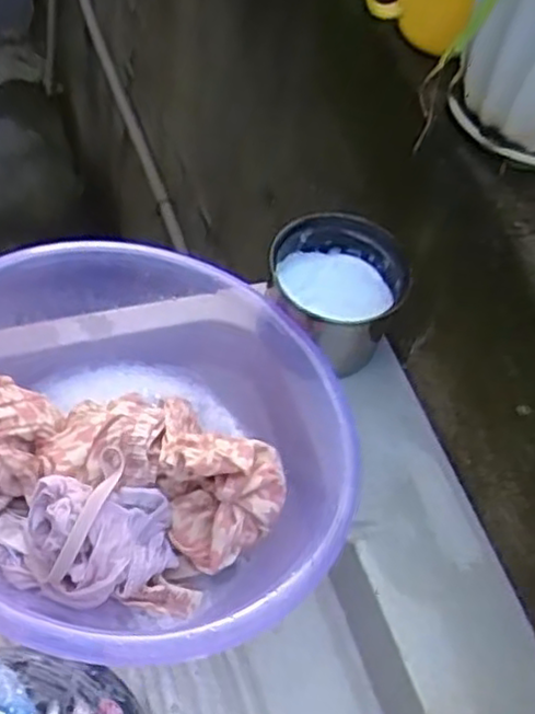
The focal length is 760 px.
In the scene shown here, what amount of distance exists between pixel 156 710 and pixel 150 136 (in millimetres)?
945

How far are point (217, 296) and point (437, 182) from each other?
0.171 m

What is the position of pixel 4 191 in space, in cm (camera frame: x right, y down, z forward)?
(-61.3, -37.1, 181.0)

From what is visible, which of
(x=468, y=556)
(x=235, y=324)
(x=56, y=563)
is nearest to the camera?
(x=56, y=563)

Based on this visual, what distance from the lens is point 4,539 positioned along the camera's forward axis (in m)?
0.511

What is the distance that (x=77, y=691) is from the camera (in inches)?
17.43

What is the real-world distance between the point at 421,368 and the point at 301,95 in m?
0.297

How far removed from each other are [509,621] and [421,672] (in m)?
0.075

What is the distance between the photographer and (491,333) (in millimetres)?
569

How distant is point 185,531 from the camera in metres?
0.519

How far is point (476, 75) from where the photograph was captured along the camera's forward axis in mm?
558

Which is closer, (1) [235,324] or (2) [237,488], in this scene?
(2) [237,488]

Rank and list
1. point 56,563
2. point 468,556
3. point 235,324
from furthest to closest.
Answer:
point 235,324 > point 468,556 > point 56,563

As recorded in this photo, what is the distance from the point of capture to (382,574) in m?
0.543

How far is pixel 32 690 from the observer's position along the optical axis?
419 mm

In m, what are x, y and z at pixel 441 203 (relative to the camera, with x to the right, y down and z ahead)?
(0.115, -0.097, 0.591)

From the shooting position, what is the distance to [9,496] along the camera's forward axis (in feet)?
1.741

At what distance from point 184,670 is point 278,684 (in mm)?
75

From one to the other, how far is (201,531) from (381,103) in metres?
0.370

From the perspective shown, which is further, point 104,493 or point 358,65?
point 358,65

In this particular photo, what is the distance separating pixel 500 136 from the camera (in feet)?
1.821

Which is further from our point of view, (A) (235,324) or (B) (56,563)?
(A) (235,324)

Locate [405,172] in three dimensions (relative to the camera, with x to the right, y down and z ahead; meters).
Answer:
(0.102, -0.135, 0.676)
